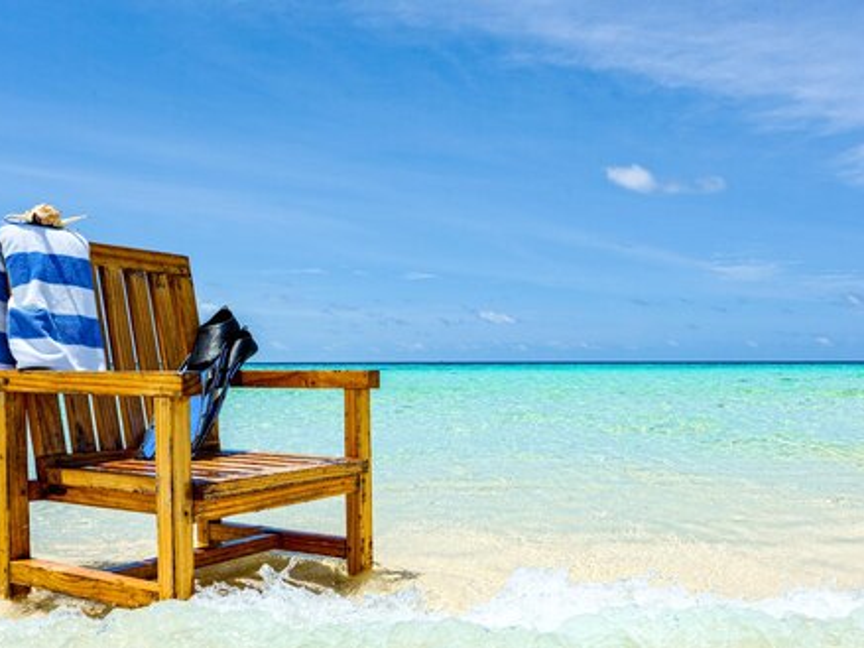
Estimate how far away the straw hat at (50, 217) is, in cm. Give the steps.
Endpoints: (4, 218), (87, 217)
Real size: about 32.7 cm
Size in the image = sqrt((87 - 4)^2 + (218 - 217)^2) = 83 px
Focal length: about 880 px
Distance from the camera = focal length * real size / size in the image = 880 * 32.7 / 83 = 346.7 cm
